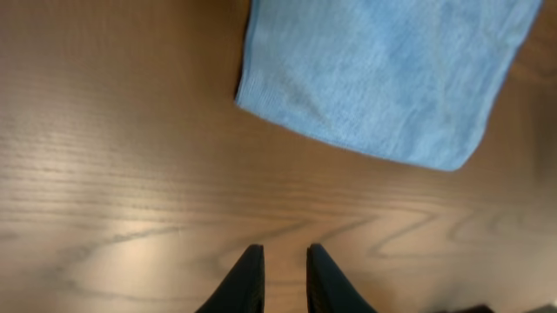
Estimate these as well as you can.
The cloth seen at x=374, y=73 lies roughly 7.9 inches from the fingertips.
